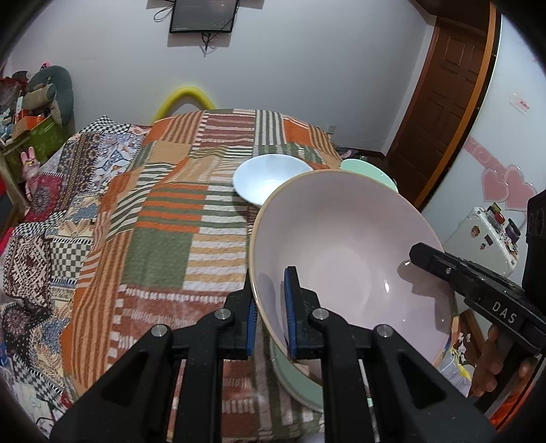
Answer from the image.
**Question:** which of the spot at (399,71) and the spot at (151,255) does the camera see from farther away
**Answer:** the spot at (399,71)

**Question:** Camera-to-spot at (118,189) range?
**Answer:** 436mm

**Question:** the depth at the spot at (259,140)?
**Answer:** 653mm

**Question:** Now find how far the spot at (151,255) is from the spot at (328,72).
**Answer:** 1751mm

